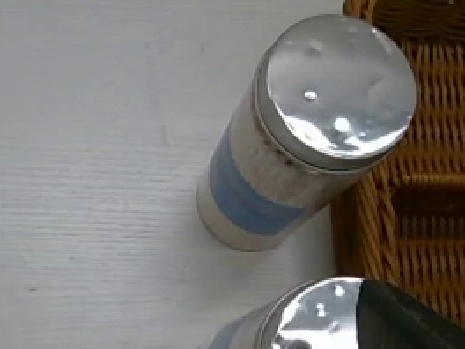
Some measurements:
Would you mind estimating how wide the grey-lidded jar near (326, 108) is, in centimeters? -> 5.5 cm
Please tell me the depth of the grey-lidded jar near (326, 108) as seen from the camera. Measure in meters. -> 0.242 m
